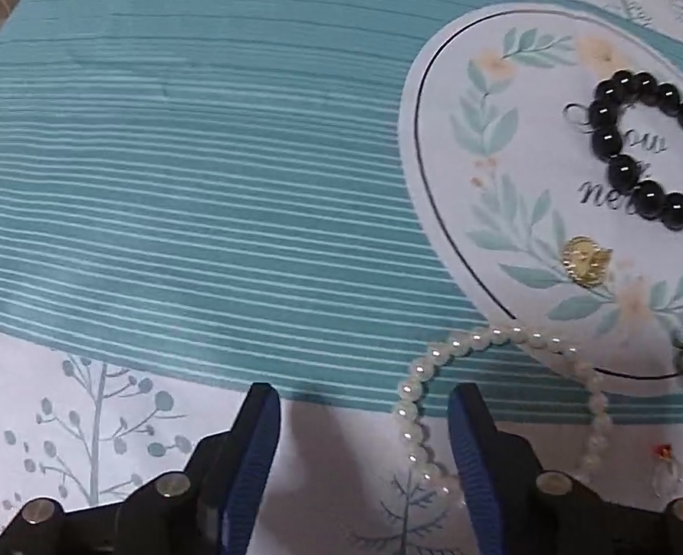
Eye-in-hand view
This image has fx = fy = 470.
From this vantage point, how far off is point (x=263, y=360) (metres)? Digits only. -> 0.148
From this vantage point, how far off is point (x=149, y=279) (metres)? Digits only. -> 0.155
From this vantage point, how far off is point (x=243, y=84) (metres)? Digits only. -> 0.183
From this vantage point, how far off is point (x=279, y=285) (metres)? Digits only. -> 0.157
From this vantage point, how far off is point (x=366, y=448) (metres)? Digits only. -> 0.142
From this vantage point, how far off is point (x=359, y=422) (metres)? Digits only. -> 0.144
